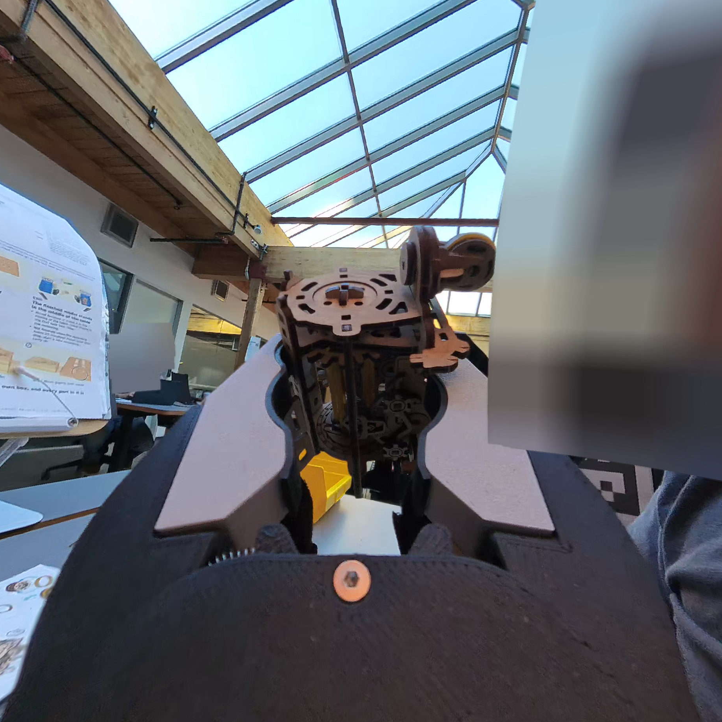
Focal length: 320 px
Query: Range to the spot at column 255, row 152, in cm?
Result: 457.5 centimetres.
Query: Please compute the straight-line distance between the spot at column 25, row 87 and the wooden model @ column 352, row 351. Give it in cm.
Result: 485.2 centimetres.
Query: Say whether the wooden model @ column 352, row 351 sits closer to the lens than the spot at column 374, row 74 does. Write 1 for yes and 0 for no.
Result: 1
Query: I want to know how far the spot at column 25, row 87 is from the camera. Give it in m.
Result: 2.920 metres.
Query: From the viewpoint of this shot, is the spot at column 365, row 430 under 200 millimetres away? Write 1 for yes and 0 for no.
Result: 1
